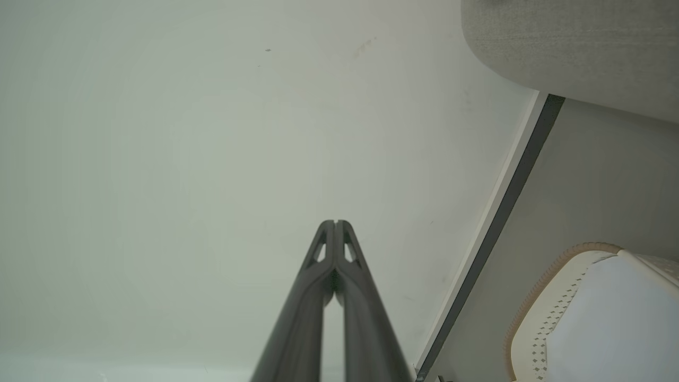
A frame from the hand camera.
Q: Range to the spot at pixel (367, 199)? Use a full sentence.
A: The spot at pixel (367, 199) has a depth from the camera of 23.9 inches.
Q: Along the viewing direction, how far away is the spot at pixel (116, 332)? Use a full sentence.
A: From where the picture was taken, the spot at pixel (116, 332) is about 31.4 inches away.
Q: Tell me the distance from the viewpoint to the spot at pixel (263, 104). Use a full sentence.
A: In camera coordinates, the spot at pixel (263, 104) has a depth of 19.3 inches.
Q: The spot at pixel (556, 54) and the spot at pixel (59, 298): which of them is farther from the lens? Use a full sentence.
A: From the camera's viewpoint, the farther of the spot at pixel (556, 54) and the spot at pixel (59, 298) is the spot at pixel (59, 298).
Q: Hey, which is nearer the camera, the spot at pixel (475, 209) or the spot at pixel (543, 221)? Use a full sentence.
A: Out of the spot at pixel (475, 209) and the spot at pixel (543, 221), closest to the camera is the spot at pixel (543, 221).
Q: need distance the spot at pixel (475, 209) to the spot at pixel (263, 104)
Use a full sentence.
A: The spot at pixel (475, 209) and the spot at pixel (263, 104) are 21.3 inches apart.
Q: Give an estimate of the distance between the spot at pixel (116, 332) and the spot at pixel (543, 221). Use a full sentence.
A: The spot at pixel (116, 332) and the spot at pixel (543, 221) are 48.6 inches apart.
